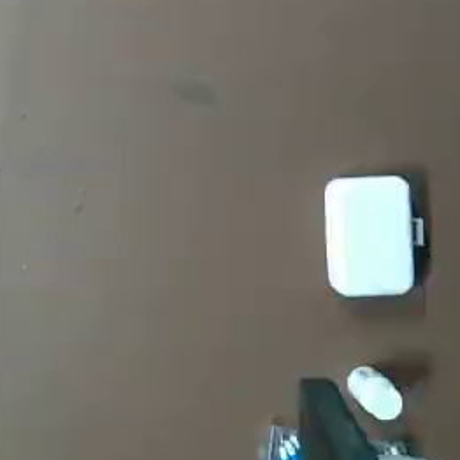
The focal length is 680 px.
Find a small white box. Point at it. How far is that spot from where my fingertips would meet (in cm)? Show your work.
Where the fingertips would meet: at (107, 387), depth ≈ 15.6 cm
Small white box: at (371, 223), depth ≈ 62.0 cm
Forward = object depth - fingertip depth = 62.0 - 15.6 = 46.4 cm
Right of the fingertips ≈ 21.6 cm
Down from the fingertips ≈ 1.4 cm
Total distance = √(forward² + right² + down²) = √(46.4² + 21.6² + 1.4²) = 51.2 cm
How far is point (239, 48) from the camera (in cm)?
65.3
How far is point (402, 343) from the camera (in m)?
0.651
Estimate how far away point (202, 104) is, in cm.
65.0
